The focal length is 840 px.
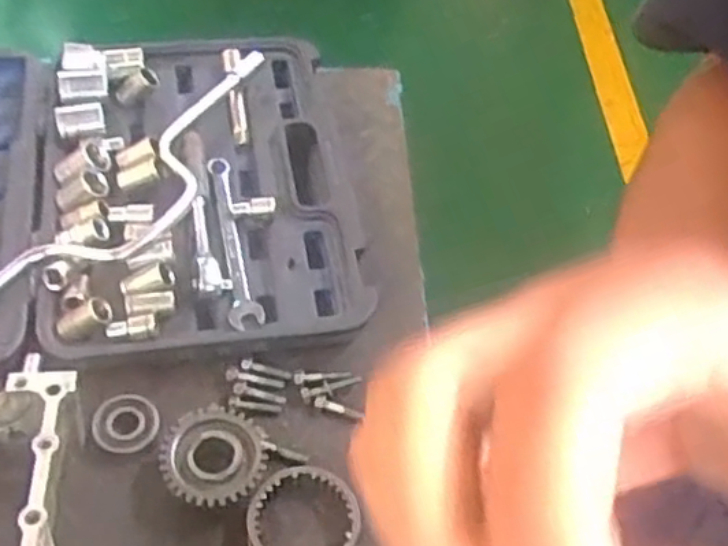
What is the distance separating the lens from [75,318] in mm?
678

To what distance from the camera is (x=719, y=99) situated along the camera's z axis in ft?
1.097

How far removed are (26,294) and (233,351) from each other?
0.178 meters

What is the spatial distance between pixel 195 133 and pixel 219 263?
16.7 centimetres

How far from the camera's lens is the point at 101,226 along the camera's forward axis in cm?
73.1

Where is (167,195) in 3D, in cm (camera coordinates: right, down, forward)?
(-18.0, -7.2, 76.7)

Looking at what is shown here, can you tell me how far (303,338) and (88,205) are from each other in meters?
0.235

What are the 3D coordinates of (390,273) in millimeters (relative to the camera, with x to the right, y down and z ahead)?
(24, 0, 758)

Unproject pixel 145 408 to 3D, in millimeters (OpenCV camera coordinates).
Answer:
(-174, 108, 662)

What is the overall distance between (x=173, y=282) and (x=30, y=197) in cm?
18.7

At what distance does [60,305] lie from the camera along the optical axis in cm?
69.4

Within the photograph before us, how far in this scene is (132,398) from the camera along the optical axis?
0.667 metres

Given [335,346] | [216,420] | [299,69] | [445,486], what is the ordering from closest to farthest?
1. [445,486]
2. [216,420]
3. [335,346]
4. [299,69]

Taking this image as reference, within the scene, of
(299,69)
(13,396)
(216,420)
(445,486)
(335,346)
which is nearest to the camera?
(445,486)

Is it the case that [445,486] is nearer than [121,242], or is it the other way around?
[445,486]

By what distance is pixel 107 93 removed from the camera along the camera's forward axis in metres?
0.853

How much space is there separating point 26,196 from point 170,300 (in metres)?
0.202

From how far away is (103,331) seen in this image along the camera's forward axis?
67.3cm

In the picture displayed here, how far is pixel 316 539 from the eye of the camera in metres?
0.618

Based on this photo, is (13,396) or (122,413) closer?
(13,396)

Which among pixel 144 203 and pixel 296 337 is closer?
pixel 296 337

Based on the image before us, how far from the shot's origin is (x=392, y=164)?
0.856 meters

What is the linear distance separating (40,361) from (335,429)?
0.796 feet
